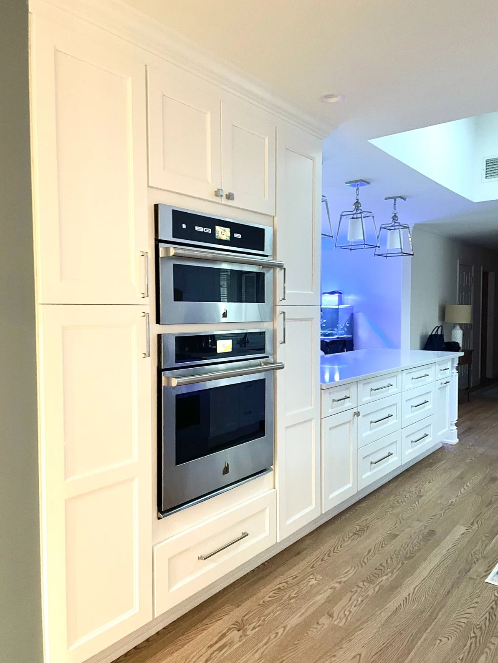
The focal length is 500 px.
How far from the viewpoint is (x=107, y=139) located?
67.5 inches

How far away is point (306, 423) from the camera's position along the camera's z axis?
279 cm

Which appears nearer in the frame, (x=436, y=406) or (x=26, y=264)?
(x=26, y=264)

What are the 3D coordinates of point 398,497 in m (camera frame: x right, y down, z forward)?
(1.05, 1.17, 3.55)

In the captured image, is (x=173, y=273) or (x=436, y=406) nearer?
(x=173, y=273)

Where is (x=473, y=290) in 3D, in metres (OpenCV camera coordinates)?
(3.80, -0.70, 8.51)

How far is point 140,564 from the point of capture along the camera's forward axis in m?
1.88

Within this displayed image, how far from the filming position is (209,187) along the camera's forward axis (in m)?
2.11

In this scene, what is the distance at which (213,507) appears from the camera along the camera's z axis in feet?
7.27

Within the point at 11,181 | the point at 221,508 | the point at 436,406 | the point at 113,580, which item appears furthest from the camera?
the point at 436,406

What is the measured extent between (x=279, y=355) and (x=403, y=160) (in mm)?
1865

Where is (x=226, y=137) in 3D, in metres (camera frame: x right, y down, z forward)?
(-0.10, -0.85, 2.19)

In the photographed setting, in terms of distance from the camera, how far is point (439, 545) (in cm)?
284

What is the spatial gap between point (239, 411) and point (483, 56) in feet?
5.96

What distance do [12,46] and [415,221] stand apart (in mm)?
5237

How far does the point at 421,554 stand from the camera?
107 inches

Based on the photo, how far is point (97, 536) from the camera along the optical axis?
5.68 feet

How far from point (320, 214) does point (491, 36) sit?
1.20 m

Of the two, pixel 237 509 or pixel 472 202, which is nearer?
pixel 237 509

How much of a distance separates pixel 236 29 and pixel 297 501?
224 centimetres

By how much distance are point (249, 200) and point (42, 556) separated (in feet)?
5.43

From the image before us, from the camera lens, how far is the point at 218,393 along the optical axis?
7.20 feet

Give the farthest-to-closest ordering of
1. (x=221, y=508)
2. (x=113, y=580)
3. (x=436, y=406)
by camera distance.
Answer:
(x=436, y=406) > (x=221, y=508) > (x=113, y=580)
